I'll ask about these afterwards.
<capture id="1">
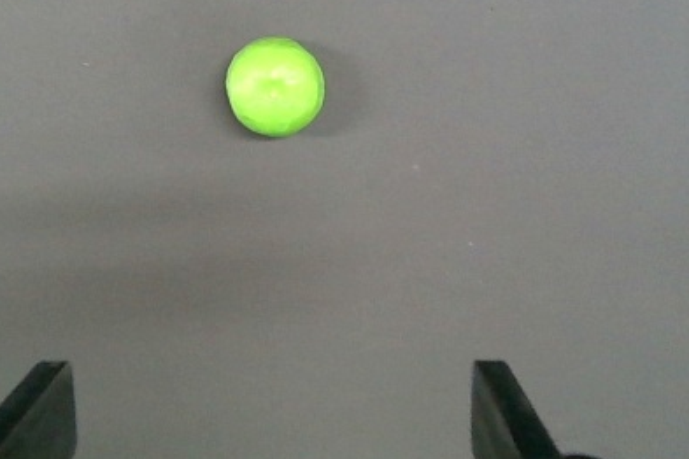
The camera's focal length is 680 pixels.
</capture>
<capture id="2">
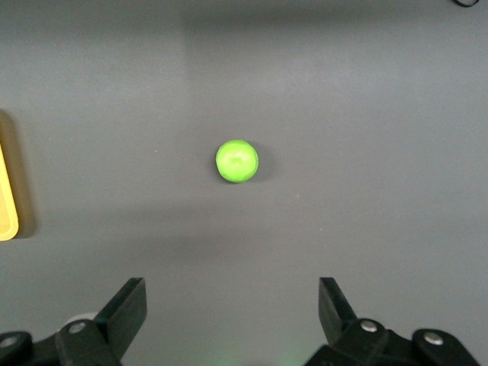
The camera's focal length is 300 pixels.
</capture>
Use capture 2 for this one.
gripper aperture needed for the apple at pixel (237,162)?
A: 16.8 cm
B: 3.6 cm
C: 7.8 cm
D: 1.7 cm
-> C
